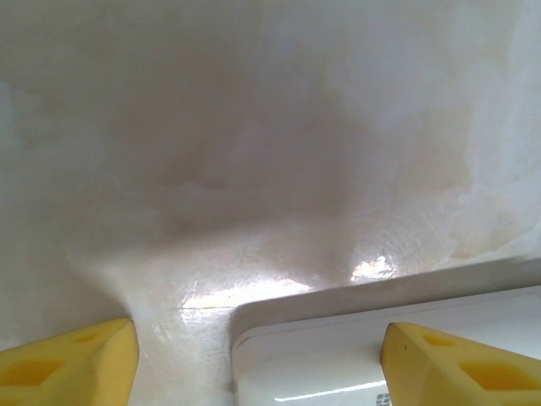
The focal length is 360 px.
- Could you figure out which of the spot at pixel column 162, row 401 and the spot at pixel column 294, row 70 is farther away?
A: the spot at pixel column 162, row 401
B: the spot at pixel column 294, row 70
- A
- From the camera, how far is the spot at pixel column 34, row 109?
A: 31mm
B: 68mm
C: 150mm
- B
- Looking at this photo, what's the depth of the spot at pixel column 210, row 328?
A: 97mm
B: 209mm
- A
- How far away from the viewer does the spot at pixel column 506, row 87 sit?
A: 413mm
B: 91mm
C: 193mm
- B
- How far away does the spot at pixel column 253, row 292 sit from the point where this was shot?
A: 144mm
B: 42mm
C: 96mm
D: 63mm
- C
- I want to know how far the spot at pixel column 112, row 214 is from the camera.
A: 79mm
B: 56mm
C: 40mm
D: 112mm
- A
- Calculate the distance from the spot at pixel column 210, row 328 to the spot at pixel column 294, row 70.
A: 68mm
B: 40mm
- A
